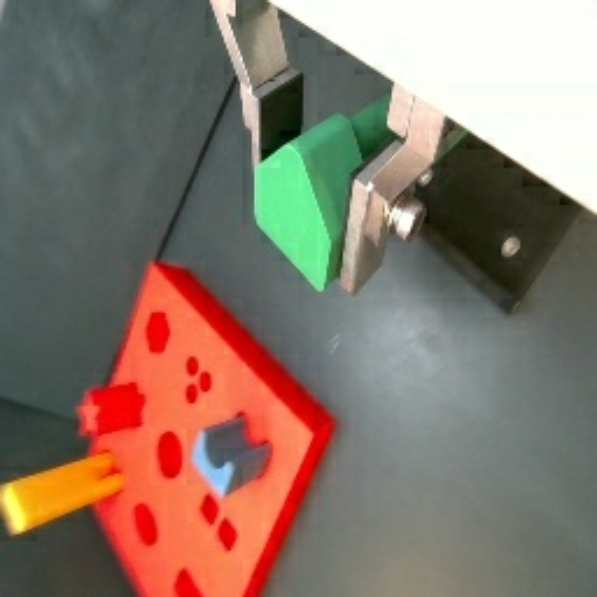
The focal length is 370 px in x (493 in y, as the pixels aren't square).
Between the surface at 87,248 and the surface at 173,194, the distance is 11.5 cm.
Going straight from the surface at 215,409 to the surface at 507,460 covers 24.4 cm.
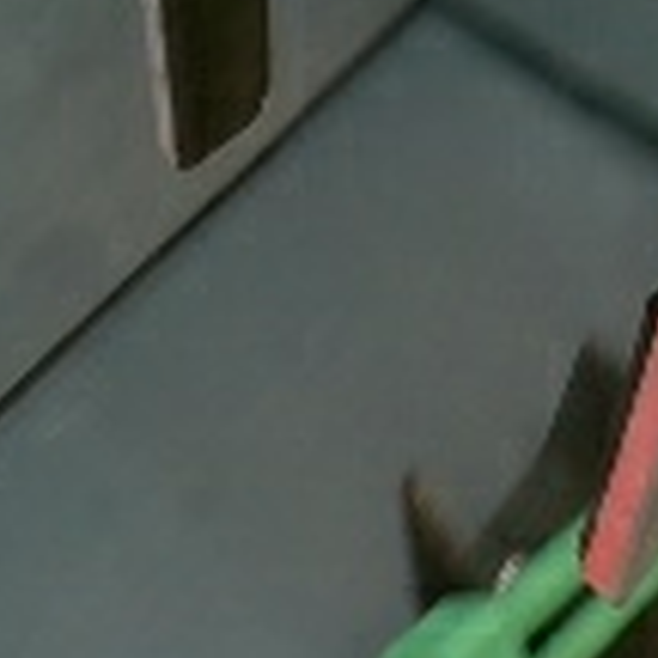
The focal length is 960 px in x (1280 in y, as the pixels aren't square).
Between the surface at 466,143 and the surface at 76,155, the distance is 19.7 cm.
Going straight from the surface at 155,405 to the surface at 173,350 covers 2.5 cm.
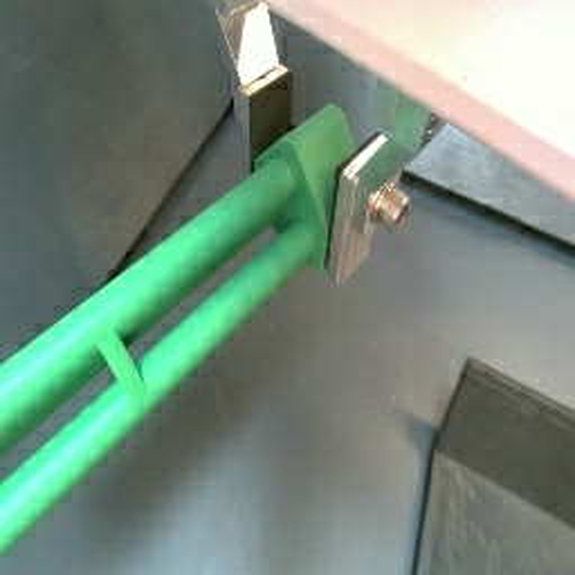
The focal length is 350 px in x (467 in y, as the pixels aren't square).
Between the surface at 90,203 and the surface at 216,135, the distance is 11.5 cm.
Going straight from the surface at 306,353 to the surface at 277,277 covers 8.8 cm.
